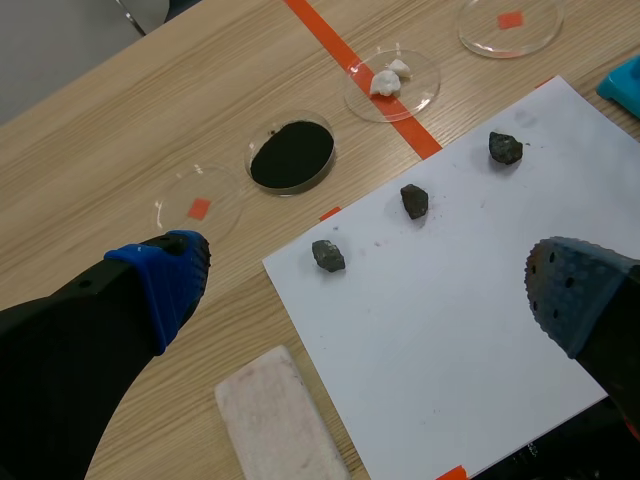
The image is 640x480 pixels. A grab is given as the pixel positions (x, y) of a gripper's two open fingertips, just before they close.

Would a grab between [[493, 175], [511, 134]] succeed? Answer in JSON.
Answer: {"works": true}

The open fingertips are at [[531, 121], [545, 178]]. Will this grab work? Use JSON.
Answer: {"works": false, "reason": "misses"}

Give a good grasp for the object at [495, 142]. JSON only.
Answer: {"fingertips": [[497, 126], [507, 182]]}

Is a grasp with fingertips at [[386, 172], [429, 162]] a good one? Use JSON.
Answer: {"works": false, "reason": "misses"}

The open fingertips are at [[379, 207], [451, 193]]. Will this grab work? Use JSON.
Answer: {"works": true}

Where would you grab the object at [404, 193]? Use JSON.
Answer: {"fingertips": [[391, 209], [441, 198]]}

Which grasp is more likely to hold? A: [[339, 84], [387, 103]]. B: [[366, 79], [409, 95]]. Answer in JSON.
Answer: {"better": "B", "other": "slips"}

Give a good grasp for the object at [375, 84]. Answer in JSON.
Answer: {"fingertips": [[361, 72], [423, 92]]}

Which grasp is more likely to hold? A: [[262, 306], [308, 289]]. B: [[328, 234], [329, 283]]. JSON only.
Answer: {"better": "B", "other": "misses"}

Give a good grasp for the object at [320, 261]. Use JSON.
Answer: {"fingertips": [[308, 272], [351, 244]]}

